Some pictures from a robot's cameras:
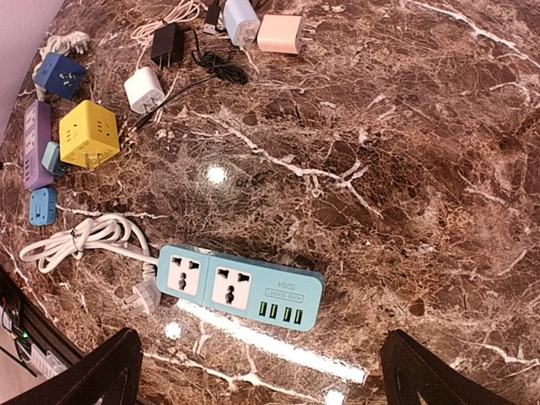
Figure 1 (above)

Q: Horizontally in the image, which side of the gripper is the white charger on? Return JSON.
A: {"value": "left"}
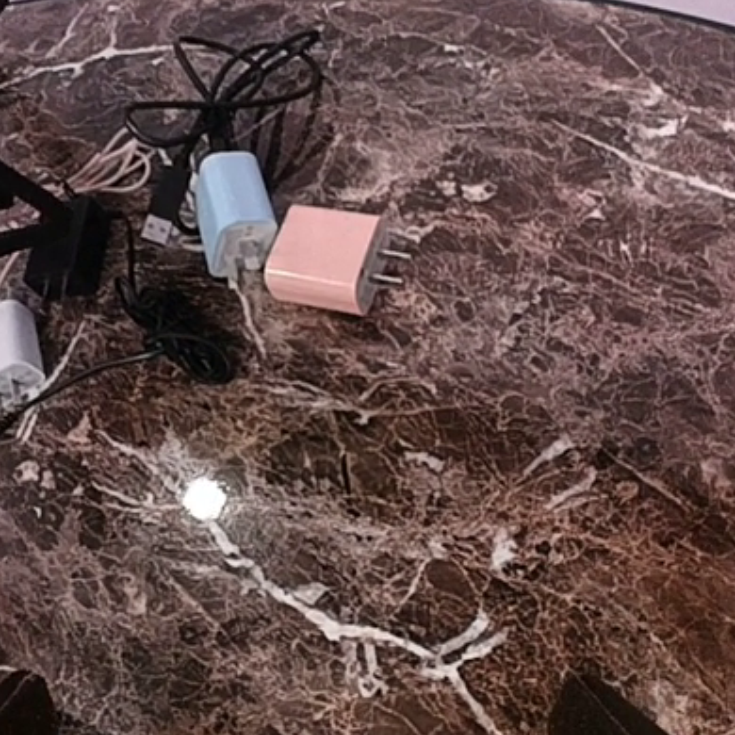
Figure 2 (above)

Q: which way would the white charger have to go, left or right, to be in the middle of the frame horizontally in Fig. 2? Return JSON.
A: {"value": "right"}
